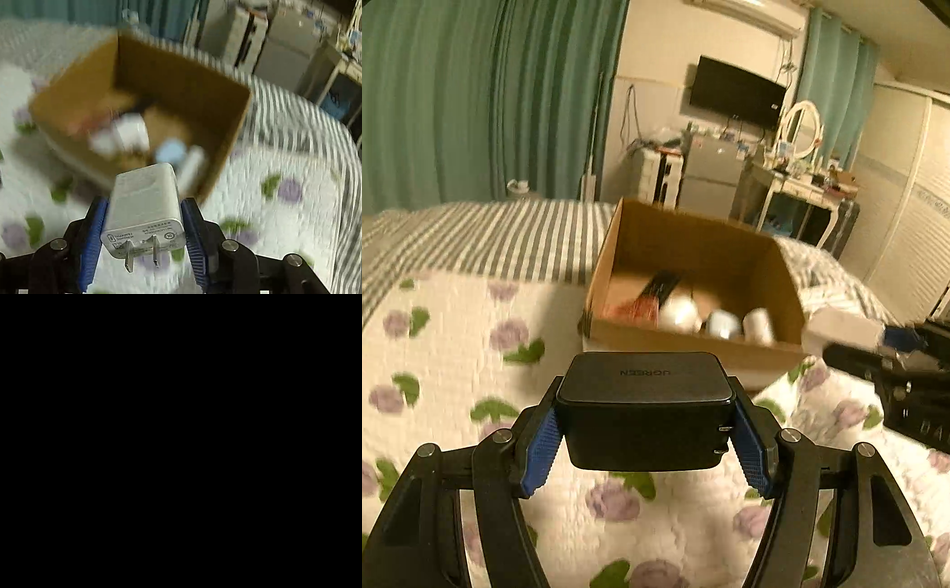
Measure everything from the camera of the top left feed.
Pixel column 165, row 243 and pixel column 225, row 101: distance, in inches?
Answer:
That's roughly 10.3 in.
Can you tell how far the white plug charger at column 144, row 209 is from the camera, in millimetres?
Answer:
Somewhere near 99 mm.
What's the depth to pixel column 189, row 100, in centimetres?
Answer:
35.4 cm, roughly.
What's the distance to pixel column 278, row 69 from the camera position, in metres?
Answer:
It's 1.642 m away.
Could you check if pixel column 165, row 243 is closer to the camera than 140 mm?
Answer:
yes
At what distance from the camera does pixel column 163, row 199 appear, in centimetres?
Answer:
It's 10.4 cm away.
